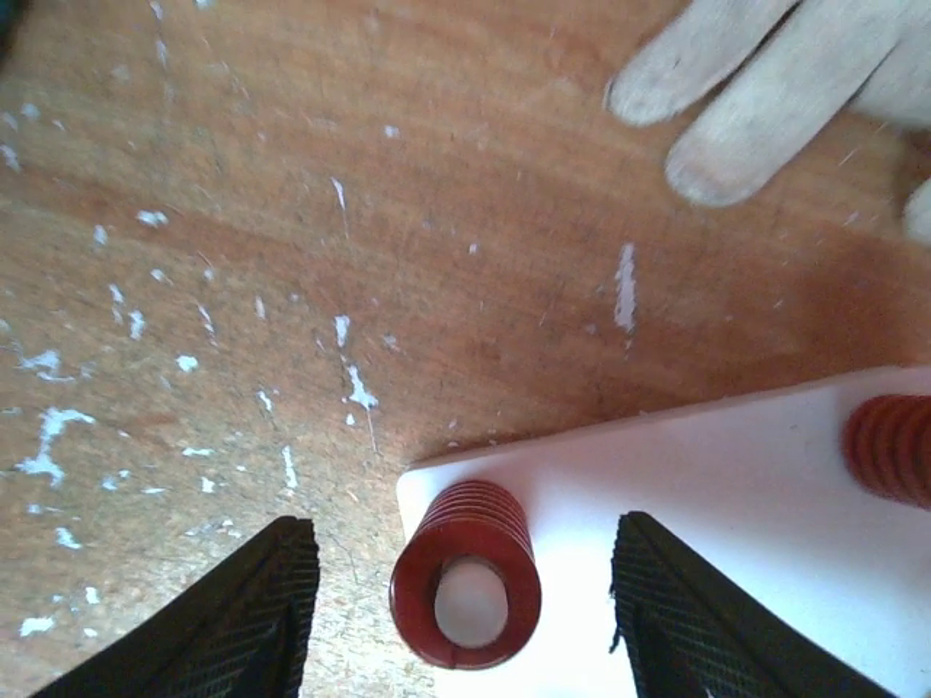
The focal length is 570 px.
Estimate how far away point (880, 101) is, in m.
0.16
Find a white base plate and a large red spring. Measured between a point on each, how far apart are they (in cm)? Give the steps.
White base plate: at (742, 476), depth ~ 15.9 cm
Large red spring: at (463, 580), depth ~ 10.4 cm
Gap in the image plane ~ 7.9 cm
Depth gap = 15.9 - 10.4 = 5.5 cm
Total distance = sqrt(gap in the image plane**2 + depth gap**2) = sqrt(7.9**2 + 5.5**2) = 9.6 cm
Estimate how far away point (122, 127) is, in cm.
18.6
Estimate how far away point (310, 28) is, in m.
0.18
